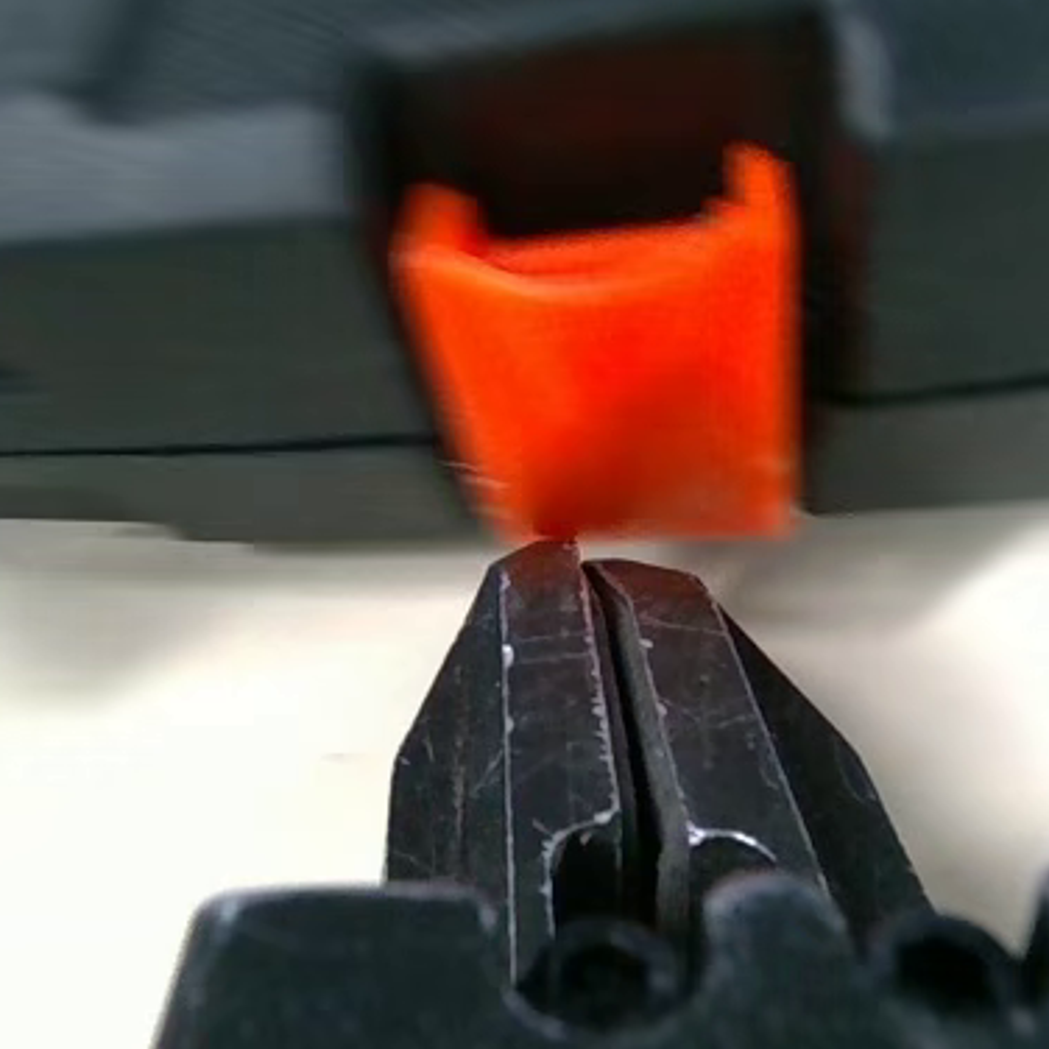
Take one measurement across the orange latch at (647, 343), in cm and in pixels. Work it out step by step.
Physical span ≈ 2.9 cm
Edge pixels: (422, 350), (793, 339)
Span in pixels = √((793 - 422)² + (350 - 339)²) = 371 px
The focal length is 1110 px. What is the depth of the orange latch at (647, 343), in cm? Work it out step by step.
Distance = focal length × physical span / span in pixels = 1110 × 2.9 / 371 = 8.7 cm
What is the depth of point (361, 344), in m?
0.087
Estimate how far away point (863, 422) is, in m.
0.098
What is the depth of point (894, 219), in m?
0.075
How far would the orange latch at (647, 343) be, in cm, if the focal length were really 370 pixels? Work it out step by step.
Distance = focal length × physical span / span in pixels = 370 × 2.9 / 371 = 2.9 cm
